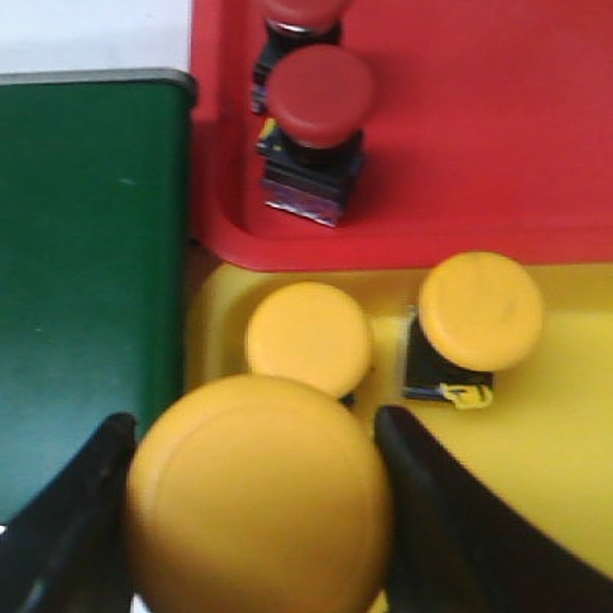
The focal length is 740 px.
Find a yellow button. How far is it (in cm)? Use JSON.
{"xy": [259, 493], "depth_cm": 9.4}
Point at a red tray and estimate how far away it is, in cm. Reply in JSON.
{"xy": [555, 62], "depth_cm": 34.4}
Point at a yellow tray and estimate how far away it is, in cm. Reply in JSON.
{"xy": [606, 440], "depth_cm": 28.3}
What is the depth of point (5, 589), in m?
0.069
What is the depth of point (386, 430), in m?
0.104
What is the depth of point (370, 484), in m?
0.095
